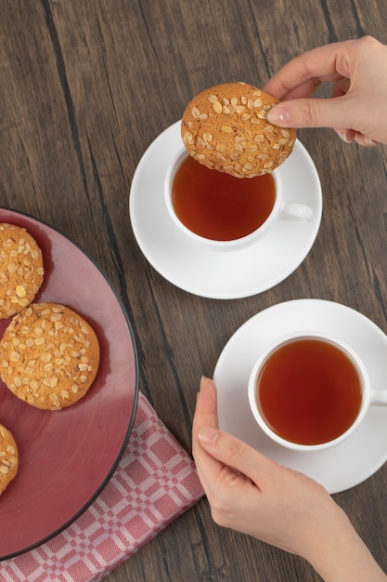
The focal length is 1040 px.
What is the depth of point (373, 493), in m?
0.791
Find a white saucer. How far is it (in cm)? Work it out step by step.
Position in the image: (209, 261)
Edges: (131, 215), (311, 244)
Size in the image = sqrt((311 - 131)**2 + (244 - 215)**2) = 182 px
Real size ~ 13.7 cm
Depth = focal length * real size / size in the image = 1040 * 13.7 / 182 = 78.3 cm
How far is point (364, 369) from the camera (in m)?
0.741
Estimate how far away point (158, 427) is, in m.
0.795
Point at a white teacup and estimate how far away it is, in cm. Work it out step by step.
Position in the image: (253, 236)
Edges: (166, 201), (309, 219)
Size in the image = sqrt((309 - 166)**2 + (219 - 201)**2) = 144 px
Real size ~ 10.3 cm
Depth = focal length * real size / size in the image = 1040 * 10.3 / 144 = 74.4 cm
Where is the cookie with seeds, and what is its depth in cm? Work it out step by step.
Position in the image: (235, 130)
Edges: (186, 109), (289, 154)
Size in the image = sqrt((289 - 186)**2 + (154 - 109)**2) = 112 px
Real size ~ 7.7 cm
Depth = focal length * real size / size in the image = 1040 * 7.7 / 112 = 71.5 cm
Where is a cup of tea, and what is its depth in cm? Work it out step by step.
Position in the image: (225, 204)
Edges: (164, 192), (309, 218)
Size in the image = sqrt((309 - 164)**2 + (218 - 192)**2) = 147 px
Real size ~ 11.0 cm
Depth = focal length * real size / size in the image = 1040 * 11.0 / 147 = 77.8 cm
